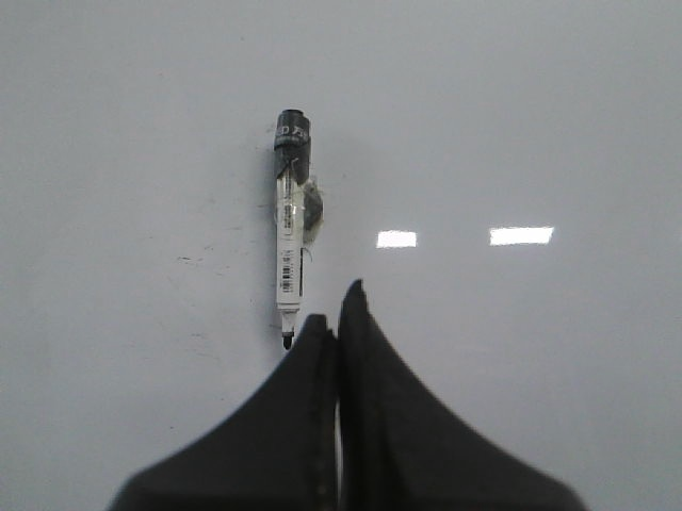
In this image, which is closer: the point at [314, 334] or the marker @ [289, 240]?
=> The point at [314, 334]
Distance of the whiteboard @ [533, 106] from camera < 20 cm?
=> No
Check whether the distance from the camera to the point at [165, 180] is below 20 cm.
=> No
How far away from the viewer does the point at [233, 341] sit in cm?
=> 31.6 cm
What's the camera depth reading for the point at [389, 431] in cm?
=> 7.3 cm
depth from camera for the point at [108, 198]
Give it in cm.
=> 32.5 cm
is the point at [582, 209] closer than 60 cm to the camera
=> Yes
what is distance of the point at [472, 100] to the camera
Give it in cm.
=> 33.4 cm
